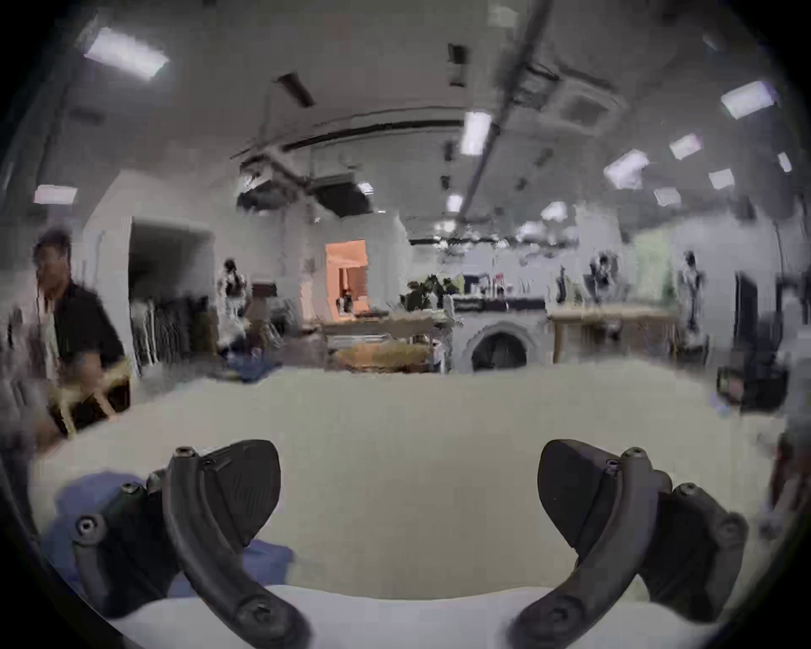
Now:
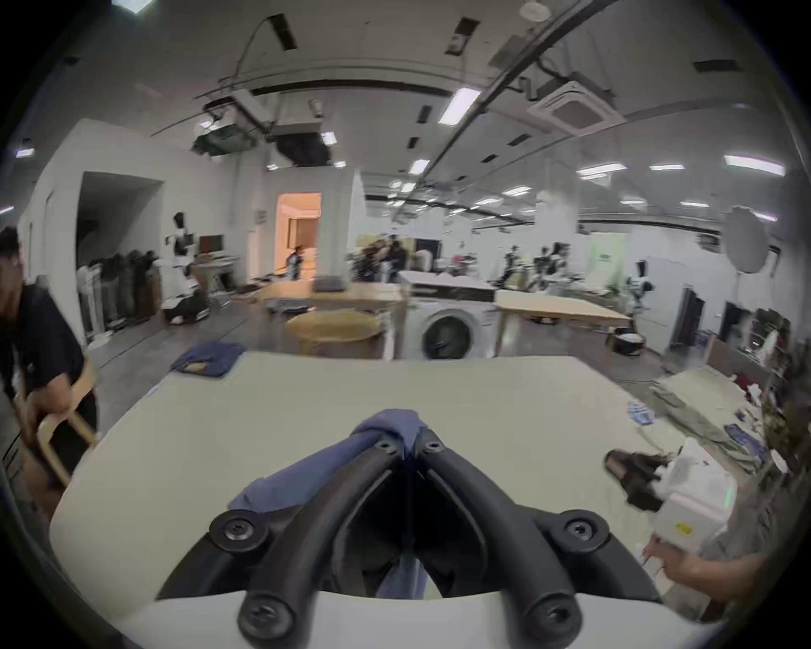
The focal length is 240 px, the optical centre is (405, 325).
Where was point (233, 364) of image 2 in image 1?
[267, 373]
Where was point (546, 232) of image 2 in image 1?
[591, 247]
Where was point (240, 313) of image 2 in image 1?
[295, 354]
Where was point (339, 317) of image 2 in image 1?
[387, 347]
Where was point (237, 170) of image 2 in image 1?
[283, 223]
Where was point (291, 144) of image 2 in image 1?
[329, 195]
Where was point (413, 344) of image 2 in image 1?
[464, 367]
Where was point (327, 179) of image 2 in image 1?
[369, 227]
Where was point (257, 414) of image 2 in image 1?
[276, 415]
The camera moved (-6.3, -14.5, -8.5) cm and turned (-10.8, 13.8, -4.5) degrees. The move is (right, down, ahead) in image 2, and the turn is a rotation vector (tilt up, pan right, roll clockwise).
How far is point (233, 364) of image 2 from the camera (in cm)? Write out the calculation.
Match in image 1: (267, 373)
Lens distortion: too large to triangulate
Depth by eye: about 78.7 cm
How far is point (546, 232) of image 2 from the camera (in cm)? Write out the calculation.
Match in image 1: (591, 247)
Lens distortion: too large to triangulate
Depth by eye: about 569.4 cm
